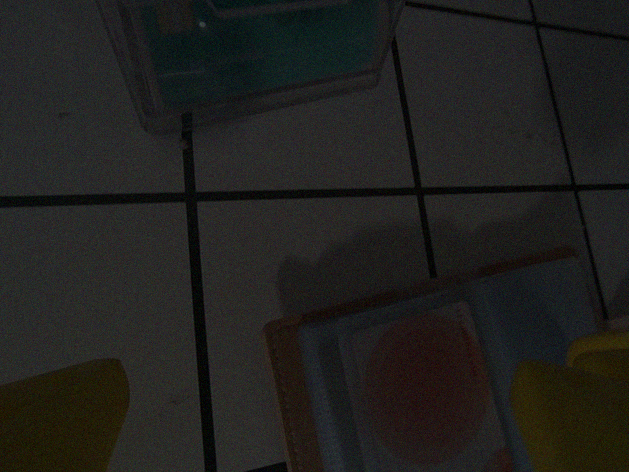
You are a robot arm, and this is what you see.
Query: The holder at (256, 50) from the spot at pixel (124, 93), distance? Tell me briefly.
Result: Roughly 5.3 centimeters in a straight line.
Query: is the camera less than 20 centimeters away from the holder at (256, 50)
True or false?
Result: True.
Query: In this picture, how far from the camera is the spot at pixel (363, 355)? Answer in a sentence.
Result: It's about 14.1 centimeters away.
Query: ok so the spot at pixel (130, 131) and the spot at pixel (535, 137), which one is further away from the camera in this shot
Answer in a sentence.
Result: The spot at pixel (535, 137) is further away.
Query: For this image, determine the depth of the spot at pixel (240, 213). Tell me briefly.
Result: Roughly 15.0 centimeters from the viewpoint.
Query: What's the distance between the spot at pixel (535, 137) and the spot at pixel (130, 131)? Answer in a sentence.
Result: The distance is about 19.8 centimeters.
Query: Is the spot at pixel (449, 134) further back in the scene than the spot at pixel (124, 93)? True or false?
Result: True.
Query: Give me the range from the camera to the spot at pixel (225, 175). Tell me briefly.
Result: About 15.1 centimeters from the camera.
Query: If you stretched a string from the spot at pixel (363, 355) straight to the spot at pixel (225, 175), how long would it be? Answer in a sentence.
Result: It's about 8.5 centimeters.
